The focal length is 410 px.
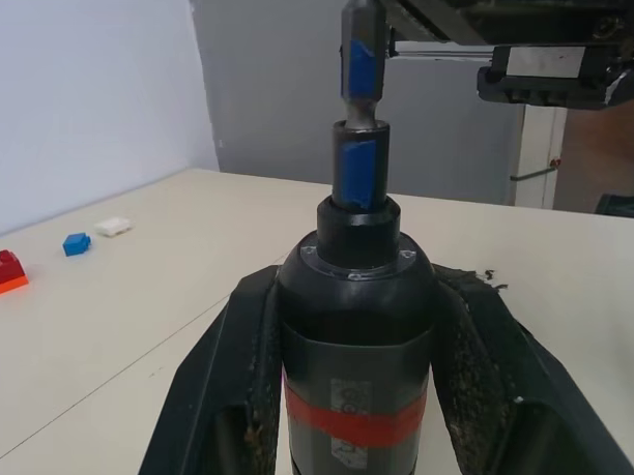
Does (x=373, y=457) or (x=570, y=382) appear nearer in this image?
(x=570, y=382)

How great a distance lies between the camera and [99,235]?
21.01 inches

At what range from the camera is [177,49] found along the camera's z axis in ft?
2.476

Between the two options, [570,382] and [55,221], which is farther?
[55,221]

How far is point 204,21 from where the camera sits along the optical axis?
0.761 meters

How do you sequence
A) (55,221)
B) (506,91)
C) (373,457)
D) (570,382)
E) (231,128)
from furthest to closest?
(231,128) → (55,221) → (506,91) → (373,457) → (570,382)

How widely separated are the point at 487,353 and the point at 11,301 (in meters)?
0.463

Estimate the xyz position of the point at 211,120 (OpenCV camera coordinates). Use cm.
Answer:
(-21.5, -24.0, 84.1)

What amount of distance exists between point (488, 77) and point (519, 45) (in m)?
0.050

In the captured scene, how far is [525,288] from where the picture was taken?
1.100 feet

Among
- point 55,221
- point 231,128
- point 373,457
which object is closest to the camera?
point 373,457

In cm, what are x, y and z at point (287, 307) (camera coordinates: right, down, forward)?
(-0.6, 1.4, 7.9)

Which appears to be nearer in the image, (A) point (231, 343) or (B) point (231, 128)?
(A) point (231, 343)

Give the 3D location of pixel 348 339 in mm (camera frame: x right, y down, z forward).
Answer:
(6, 19, 74)

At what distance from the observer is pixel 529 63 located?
0.385ft

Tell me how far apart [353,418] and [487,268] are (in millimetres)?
323

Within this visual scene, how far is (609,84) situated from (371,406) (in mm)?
98

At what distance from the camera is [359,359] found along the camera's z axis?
75 millimetres

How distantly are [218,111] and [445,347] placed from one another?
0.827 meters

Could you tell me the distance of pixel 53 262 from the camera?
466 millimetres

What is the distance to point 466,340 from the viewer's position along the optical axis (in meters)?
0.068

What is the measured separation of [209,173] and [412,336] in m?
0.765

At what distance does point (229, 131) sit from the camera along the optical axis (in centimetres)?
82.8
